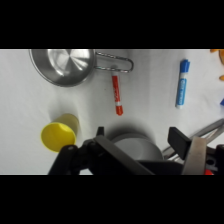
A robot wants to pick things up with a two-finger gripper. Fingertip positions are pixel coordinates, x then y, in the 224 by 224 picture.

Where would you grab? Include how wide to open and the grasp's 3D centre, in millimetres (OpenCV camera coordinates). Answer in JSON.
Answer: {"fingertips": [[173, 85], [187, 85]], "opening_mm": 37, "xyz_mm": [182, -75, 321]}

